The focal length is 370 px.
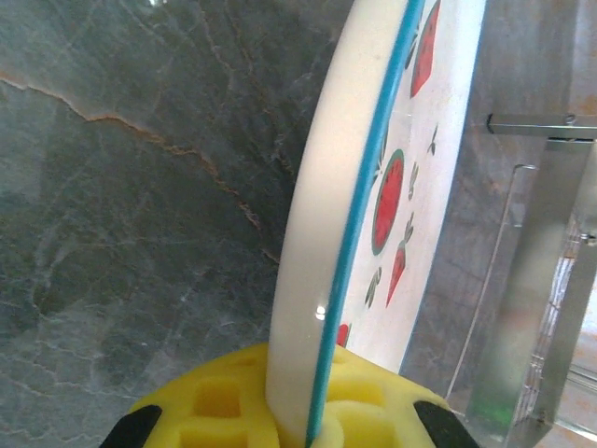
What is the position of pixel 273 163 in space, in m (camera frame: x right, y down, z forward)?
(-0.008, -0.024, 0.147)

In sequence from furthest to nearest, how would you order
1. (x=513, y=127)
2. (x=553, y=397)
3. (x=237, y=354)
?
1. (x=553, y=397)
2. (x=513, y=127)
3. (x=237, y=354)

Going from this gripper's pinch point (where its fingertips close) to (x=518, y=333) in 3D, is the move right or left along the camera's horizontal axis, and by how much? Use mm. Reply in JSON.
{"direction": "right", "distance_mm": 165}

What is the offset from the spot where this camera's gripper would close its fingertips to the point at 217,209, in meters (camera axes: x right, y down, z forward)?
(-0.029, -0.040, 0.039)

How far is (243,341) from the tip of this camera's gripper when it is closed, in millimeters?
67

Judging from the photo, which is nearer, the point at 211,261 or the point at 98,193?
the point at 98,193

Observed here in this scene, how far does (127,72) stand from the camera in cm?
10.3

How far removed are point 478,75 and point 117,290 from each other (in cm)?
28.1

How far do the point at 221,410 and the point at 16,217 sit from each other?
7.1cm

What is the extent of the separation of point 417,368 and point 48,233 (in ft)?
0.930

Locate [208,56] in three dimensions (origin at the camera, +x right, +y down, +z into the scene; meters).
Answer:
(-0.028, -0.055, 0.119)

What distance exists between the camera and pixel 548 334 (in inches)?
21.26

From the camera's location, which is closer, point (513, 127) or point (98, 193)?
point (98, 193)

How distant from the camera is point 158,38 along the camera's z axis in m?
0.106

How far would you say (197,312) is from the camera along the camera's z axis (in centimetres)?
13.5

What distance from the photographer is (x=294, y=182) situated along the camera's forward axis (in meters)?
0.157

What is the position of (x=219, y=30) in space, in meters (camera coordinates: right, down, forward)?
(-0.024, -0.064, 0.119)

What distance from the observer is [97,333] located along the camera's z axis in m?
0.111

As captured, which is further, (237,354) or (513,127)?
(513,127)

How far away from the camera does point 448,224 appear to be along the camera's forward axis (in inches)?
11.17

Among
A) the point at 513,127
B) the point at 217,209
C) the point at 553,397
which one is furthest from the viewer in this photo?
the point at 553,397

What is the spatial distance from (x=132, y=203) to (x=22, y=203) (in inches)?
1.08

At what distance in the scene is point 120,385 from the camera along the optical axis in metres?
0.120

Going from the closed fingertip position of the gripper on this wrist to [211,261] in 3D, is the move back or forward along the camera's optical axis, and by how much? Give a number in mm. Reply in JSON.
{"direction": "forward", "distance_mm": 42}

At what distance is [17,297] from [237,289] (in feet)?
0.236

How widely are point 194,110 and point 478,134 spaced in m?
0.254

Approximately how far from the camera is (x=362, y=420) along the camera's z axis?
0.058 metres
